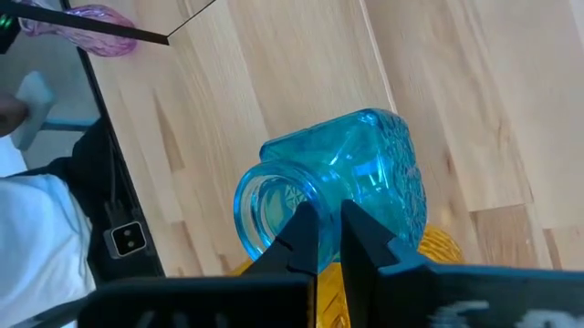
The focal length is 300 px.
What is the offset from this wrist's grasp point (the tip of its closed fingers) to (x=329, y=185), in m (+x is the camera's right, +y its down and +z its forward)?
(0.002, -0.011, 0.003)

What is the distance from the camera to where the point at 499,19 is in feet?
0.68

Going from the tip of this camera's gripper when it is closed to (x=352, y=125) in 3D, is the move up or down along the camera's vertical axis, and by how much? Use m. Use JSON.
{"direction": "up", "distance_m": 0.036}

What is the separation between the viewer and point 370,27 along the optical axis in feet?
0.69

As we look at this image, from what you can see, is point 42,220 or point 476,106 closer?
point 476,106

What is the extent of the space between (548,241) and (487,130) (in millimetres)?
93

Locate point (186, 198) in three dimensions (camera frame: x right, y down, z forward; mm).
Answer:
(-153, 46, 411)

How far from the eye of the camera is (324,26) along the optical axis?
223mm

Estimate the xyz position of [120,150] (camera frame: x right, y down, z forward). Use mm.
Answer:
(-280, -23, 471)

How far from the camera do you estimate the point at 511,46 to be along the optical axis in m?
0.21

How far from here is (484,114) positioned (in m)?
0.22

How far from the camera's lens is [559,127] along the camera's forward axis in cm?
20.2

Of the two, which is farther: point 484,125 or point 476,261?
point 476,261

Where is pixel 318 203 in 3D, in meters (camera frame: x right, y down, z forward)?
(0.007, 0.013, 0.103)

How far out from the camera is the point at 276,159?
0.13 meters

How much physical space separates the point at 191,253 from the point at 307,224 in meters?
0.40

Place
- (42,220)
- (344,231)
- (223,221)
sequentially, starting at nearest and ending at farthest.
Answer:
(344,231)
(223,221)
(42,220)

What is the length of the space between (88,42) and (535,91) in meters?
0.45

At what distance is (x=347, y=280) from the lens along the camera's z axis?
8.4 centimetres

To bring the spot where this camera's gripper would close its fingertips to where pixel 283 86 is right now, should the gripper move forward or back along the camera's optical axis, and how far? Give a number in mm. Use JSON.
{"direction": "forward", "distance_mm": 142}

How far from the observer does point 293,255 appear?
0.218ft

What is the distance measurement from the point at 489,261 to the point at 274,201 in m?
0.21

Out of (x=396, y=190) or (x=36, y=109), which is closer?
(x=396, y=190)

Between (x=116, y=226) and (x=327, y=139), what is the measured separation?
434 mm

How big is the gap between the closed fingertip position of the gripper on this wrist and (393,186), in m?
0.04

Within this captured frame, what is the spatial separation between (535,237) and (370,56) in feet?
0.60

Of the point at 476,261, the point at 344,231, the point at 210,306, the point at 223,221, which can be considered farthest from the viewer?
the point at 223,221
